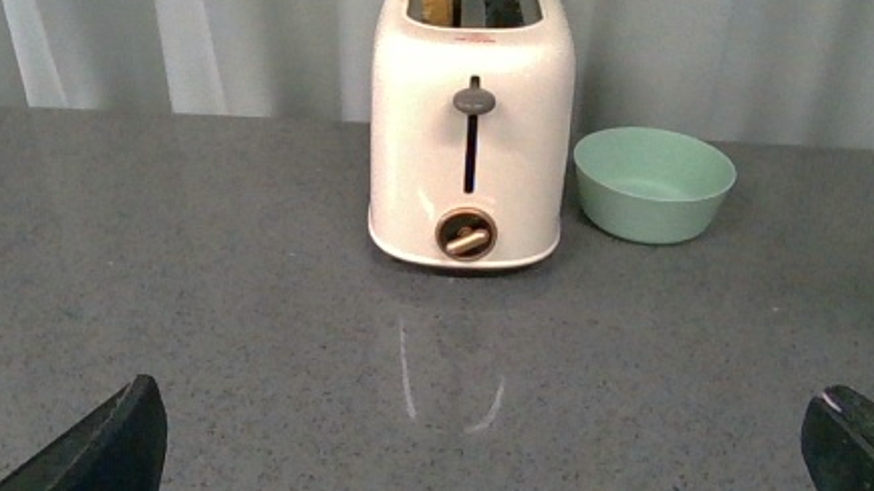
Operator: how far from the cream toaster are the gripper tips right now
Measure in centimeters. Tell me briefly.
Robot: The cream toaster is 37.2 centimeters away.
